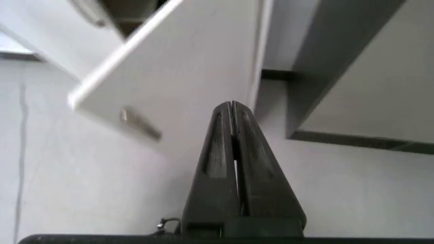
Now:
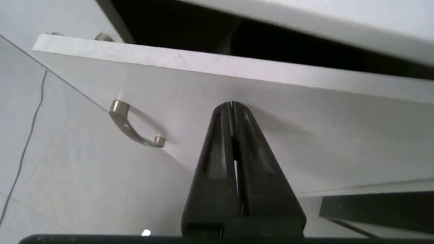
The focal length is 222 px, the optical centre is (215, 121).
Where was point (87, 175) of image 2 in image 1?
[84, 162]
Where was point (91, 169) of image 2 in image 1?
[86, 156]
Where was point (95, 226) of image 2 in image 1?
[102, 202]
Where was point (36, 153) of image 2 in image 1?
[33, 156]
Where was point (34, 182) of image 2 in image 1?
[38, 182]
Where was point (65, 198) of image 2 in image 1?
[70, 187]
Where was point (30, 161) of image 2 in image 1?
[30, 165]
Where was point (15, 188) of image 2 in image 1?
[22, 191]
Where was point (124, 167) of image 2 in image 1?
[115, 147]
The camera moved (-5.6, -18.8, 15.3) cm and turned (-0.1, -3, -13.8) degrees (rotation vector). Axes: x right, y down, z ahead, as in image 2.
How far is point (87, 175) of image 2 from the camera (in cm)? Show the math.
Same point in image 1: (84, 162)
Lens distortion: small
Without the rotation = (84, 162) rotated by (0.1, 3, 13.8) degrees = (93, 130)
Disparity in y = 130 - 175 = -45 px
Pixels from centre = 130 - 121 = 9 px
Depth = (focal length * move down - pixels from centre * move ahead) / disparity = (222 * (-18.8) - 9 * 15.3) / (-45) = (-4173.6 - 137.7) / (-45) = -4311.3 / (-45) = 95.8 cm
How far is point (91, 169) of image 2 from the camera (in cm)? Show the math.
Same point in image 1: (86, 156)
Lens distortion: small
Without the rotation = (86, 156) rotated by (0.1, 3, 13.8) degrees = (97, 125)
Disparity in y = 125 - 169 = -44 px
Pixels from centre = 125 - 121 = 4 px
Depth = (focal length * move down - pixels from centre * move ahead) / disparity = (222 * (-18.8) - 4 * 15.3) / (-44) = (-4173.6 - 61.2) / (-44) = -4234.8 / (-44) = 96.2 cm
